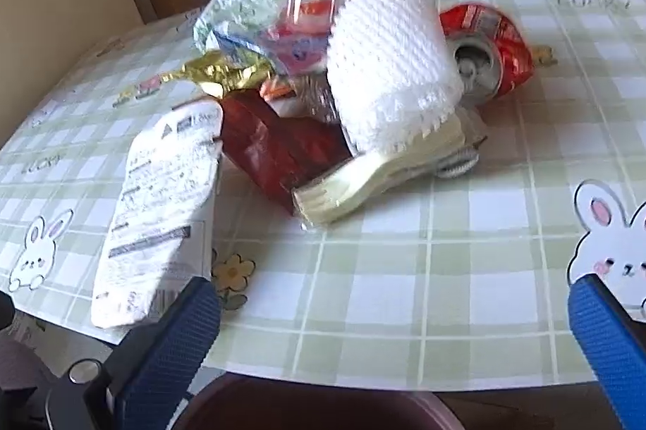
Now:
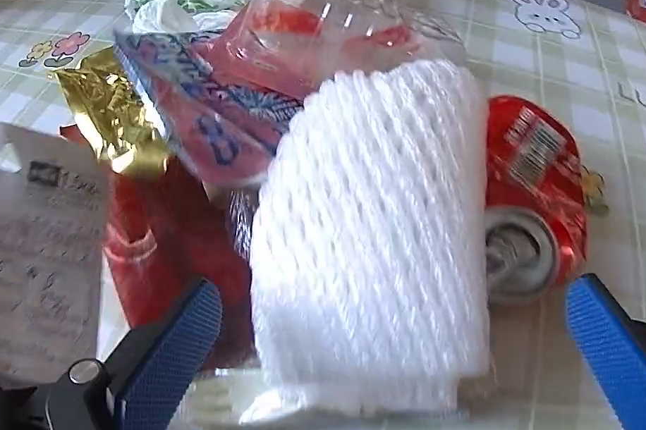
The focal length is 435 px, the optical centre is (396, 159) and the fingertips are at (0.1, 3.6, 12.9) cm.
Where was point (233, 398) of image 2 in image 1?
[330, 193]
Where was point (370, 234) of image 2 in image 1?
[385, 53]
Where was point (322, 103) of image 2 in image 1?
[346, 12]
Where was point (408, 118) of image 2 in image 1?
out of view
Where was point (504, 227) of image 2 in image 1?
[464, 49]
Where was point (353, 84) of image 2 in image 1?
out of view
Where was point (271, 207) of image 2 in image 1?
[335, 63]
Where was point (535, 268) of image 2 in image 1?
[491, 72]
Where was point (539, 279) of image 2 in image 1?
[496, 80]
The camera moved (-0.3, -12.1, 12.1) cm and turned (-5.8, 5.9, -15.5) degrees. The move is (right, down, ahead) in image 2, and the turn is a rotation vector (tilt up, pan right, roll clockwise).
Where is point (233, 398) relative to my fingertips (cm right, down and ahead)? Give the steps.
In image 1: (330, 193)
Lens distortion: too large to triangulate
Depth ≈ 14.8 cm
Right of the camera ≈ -6.6 cm
Down from the camera ≈ 9.7 cm
Offset = (right, down, depth) - fingertips = (-6.6, 9.7, 14.8) - (0.1, 3.6, 12.9) = (-6.7, 6.1, 1.9) cm
Is that point where the fingertips would close? no
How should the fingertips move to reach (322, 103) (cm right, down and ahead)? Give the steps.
In image 1: (346, 12)
Lens distortion: too large to triangulate
Depth ≈ 14.8 cm
Right of the camera = (x - centre x) · depth / focal length = (322 - 396) · 14.8 / 435 = -2.5 cm
Down from the camera = (y - centre y) · depth / focal length = (103 - 159) · 14.8 / 435 = -1.9 cm
Offset = (right, down, depth) - fingertips = (-2.5, -1.9, 14.8) - (0.1, 3.6, 12.9) = (-2.6, -5.5, 1.9) cm
Is that point where the fingertips would close? no
